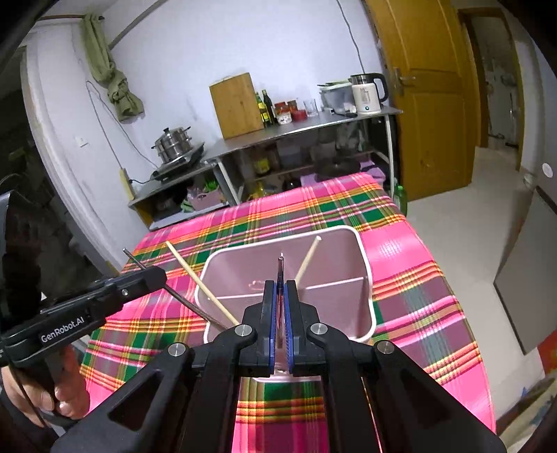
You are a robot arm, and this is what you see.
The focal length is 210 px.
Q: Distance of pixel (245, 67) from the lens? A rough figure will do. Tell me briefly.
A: 115 cm.
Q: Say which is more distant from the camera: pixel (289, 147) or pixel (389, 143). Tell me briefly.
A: Pixel (289, 147) sits farther back.
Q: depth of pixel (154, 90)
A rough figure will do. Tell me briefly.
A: The depth is 117 cm.
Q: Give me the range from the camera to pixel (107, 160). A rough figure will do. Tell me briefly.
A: 103 cm from the camera.
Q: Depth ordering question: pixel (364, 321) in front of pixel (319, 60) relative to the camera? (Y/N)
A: Y.
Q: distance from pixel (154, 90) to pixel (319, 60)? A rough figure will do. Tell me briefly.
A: The distance is about 126 cm.
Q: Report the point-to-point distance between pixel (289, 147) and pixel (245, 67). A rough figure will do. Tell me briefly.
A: 69 cm
